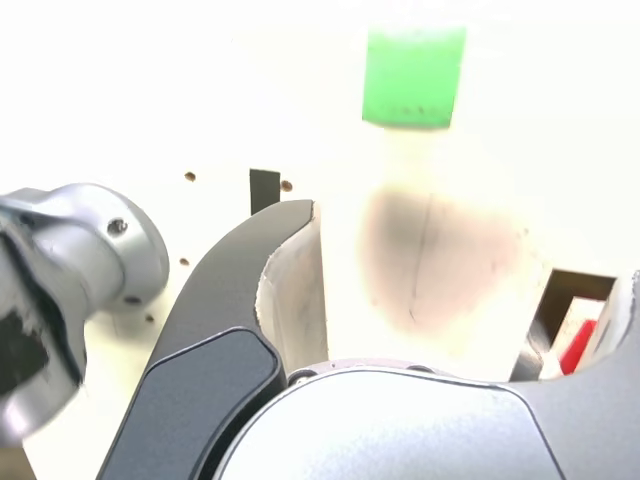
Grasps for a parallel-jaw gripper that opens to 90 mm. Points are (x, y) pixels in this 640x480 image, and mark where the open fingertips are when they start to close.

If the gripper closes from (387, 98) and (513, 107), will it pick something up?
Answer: No

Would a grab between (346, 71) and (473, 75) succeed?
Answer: Yes

